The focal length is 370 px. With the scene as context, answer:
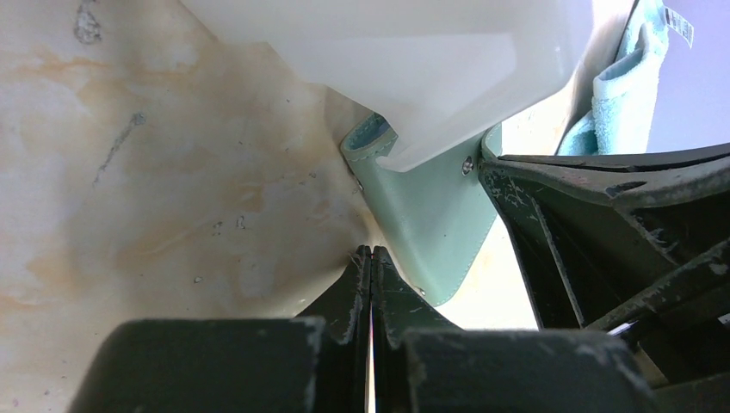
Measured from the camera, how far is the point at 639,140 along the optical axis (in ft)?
1.105

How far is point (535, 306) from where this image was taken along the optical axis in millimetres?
134

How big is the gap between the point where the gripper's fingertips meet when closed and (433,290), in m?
0.043

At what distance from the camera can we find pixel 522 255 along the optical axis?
5.61 inches

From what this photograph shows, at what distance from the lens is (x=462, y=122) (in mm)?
69

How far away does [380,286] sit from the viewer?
0.104 meters

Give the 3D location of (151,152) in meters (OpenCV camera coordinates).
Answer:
(-0.051, -0.013, 0.086)

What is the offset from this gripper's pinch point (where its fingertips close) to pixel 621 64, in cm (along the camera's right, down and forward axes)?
(21.1, -14.0, 16.1)

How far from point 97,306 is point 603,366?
0.100 metres

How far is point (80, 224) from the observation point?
3.11 inches

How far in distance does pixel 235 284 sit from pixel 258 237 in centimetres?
1.6

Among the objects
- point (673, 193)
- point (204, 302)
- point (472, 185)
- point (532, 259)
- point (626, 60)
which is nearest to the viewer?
point (673, 193)

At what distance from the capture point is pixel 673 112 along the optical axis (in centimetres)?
52.2

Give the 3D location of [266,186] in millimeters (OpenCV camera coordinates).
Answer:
(-31, -6, 111)

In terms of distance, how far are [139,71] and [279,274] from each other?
7.1cm

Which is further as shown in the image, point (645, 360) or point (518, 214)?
point (518, 214)

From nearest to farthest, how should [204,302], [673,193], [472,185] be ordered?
1. [673,193]
2. [204,302]
3. [472,185]

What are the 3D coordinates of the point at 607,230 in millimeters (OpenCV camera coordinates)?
(66, 7, 102)

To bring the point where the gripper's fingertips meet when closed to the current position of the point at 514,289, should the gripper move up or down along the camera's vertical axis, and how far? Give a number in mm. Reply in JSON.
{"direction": "down", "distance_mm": 53}

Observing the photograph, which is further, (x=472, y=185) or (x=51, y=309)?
(x=472, y=185)

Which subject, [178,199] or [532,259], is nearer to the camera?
[178,199]

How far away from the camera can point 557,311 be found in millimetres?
129

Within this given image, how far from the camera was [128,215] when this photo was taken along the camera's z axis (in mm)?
86

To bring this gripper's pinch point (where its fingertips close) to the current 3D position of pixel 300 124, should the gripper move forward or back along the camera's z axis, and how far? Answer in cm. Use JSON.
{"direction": "back", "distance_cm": 3.5}

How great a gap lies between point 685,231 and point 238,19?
0.110 m

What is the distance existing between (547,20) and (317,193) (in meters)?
0.095

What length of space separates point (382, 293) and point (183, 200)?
0.056m
